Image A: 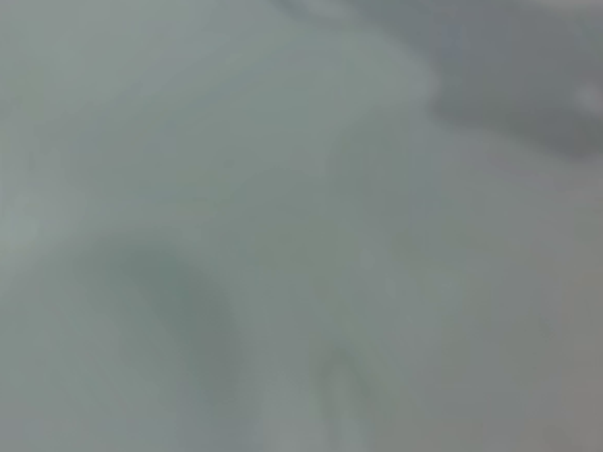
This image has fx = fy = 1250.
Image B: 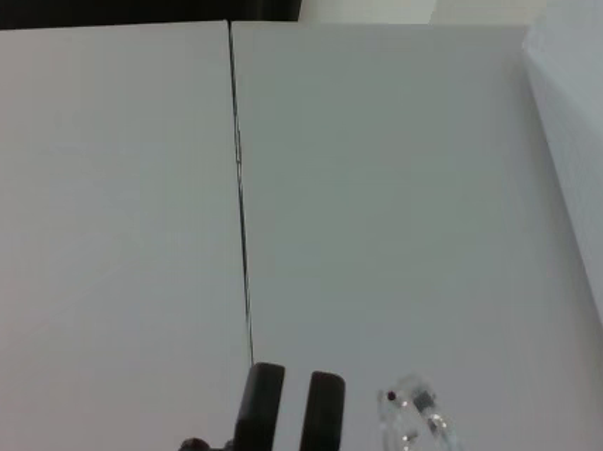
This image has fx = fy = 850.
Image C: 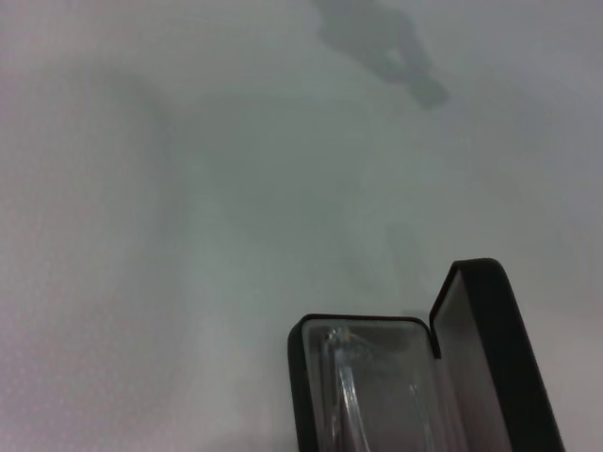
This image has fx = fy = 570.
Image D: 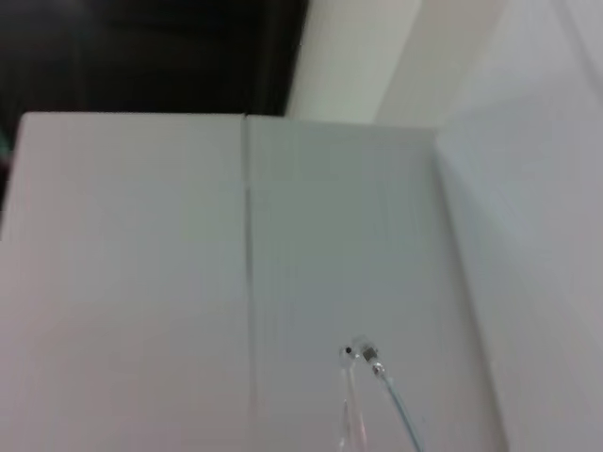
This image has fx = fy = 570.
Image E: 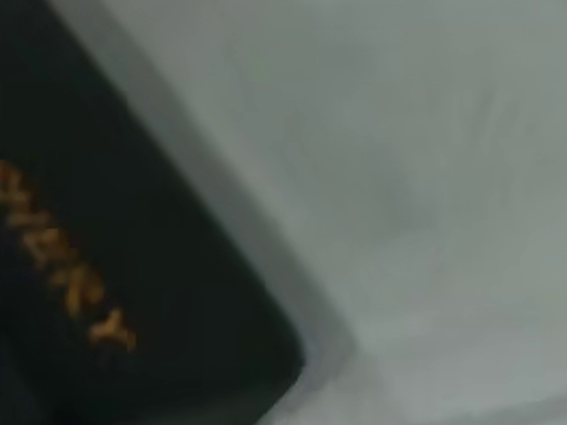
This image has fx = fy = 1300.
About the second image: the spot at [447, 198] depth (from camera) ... 0.924m
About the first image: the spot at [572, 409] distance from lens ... 0.362m
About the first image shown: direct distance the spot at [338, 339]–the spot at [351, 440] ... 0.034m
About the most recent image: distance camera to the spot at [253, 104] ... 0.245m
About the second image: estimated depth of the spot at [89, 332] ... 0.828m
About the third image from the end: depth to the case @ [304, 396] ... 0.216m
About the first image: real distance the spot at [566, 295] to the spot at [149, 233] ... 0.128m
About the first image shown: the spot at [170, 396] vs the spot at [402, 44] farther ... the spot at [402, 44]
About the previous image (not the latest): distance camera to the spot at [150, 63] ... 2.928m
